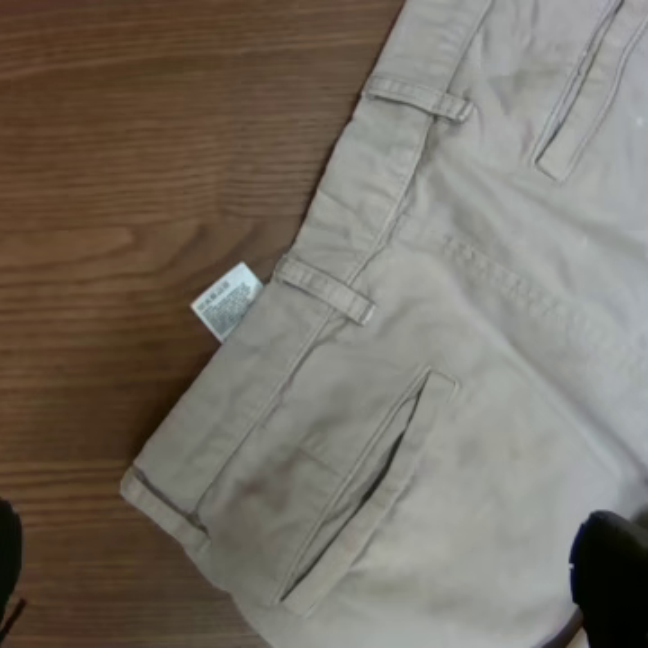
required lateral move for the grey garment at (553, 335) = Right
finger-to-small white label gap = 8.8in
the grey garment at (553, 335) offset from the jaw tips along pointing direction = 8.1in
